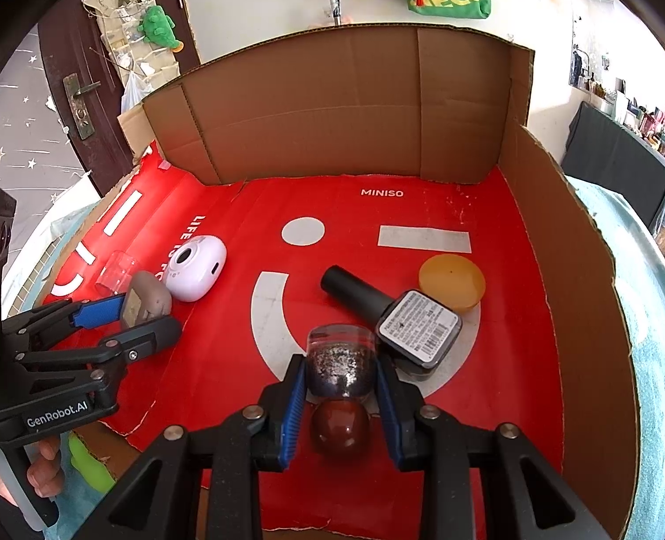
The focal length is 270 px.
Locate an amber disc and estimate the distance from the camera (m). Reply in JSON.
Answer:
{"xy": [452, 282], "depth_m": 0.132}

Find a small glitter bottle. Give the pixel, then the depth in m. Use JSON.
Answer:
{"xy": [339, 362], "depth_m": 0.105}

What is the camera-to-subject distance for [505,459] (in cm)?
4.7

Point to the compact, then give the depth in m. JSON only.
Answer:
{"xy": [147, 296], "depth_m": 0.137}

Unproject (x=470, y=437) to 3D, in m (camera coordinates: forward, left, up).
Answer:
(0.062, -0.042, -0.050)

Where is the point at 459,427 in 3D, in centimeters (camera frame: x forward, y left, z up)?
(6.2, -3.7, -4.5)

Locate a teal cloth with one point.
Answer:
(660, 362)

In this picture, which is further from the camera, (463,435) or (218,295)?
(218,295)

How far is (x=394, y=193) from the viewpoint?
0.215 metres

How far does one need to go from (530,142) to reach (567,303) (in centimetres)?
10.2

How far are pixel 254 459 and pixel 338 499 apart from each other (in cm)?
6.0

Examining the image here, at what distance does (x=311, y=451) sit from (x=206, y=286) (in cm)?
11.9

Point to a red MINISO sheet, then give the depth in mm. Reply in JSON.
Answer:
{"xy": [216, 349], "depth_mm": 143}

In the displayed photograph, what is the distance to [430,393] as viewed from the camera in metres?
0.112

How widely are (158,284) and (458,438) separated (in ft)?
0.575

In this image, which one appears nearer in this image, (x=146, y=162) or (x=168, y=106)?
(x=168, y=106)

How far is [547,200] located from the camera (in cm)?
10.6

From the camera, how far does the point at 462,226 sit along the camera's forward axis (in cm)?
18.2

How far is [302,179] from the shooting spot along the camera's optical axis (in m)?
0.248

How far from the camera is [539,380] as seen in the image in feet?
0.291

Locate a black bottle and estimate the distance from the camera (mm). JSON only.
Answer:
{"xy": [396, 314], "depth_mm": 120}

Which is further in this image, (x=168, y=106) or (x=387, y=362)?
(x=168, y=106)

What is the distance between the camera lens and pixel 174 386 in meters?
0.129
